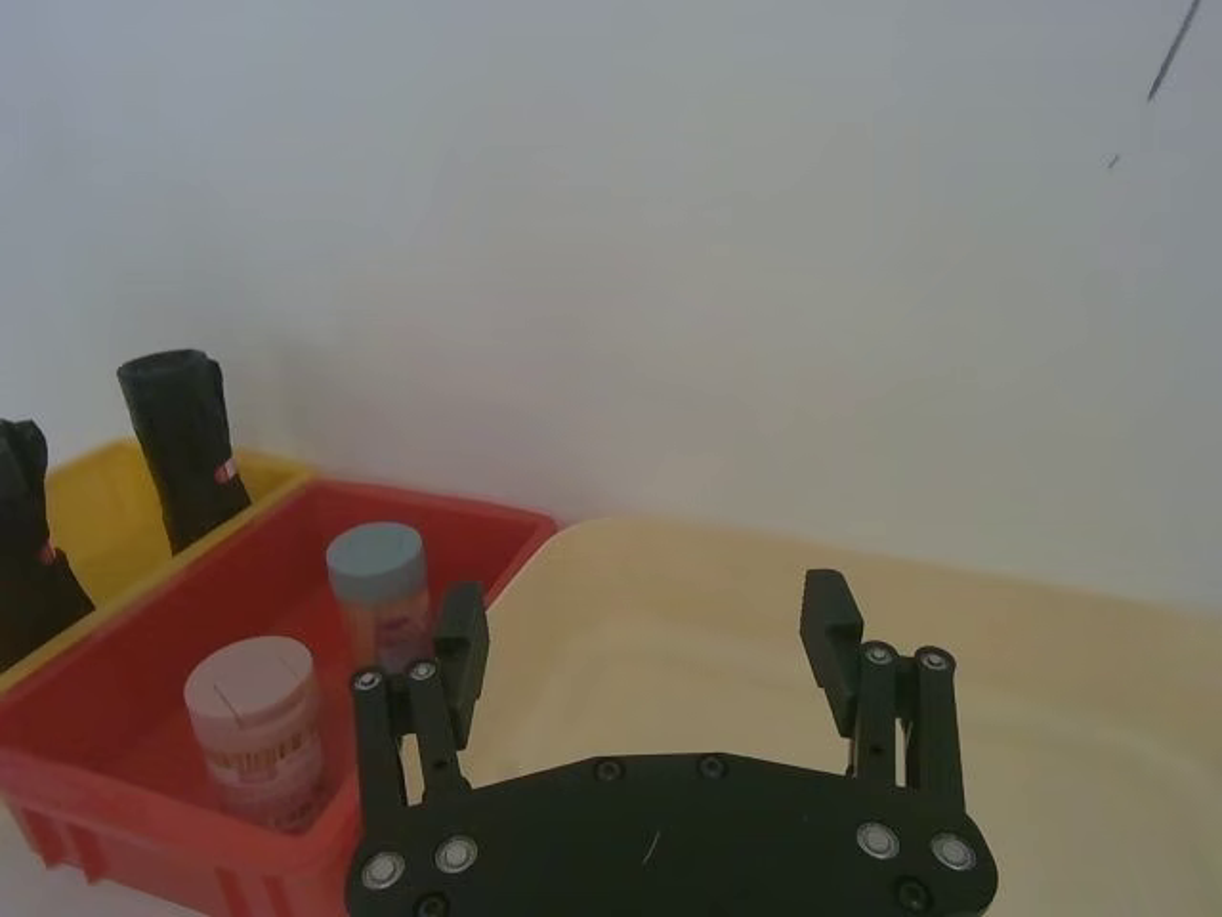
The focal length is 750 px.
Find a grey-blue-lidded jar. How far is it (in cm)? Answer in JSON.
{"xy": [375, 562], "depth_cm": 38.1}
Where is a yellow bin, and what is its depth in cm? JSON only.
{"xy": [104, 507], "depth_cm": 50.3}
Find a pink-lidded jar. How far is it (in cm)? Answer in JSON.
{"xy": [252, 696], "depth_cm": 29.6}
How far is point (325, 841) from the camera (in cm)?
25.2
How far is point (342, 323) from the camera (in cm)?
46.7
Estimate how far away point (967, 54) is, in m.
0.301
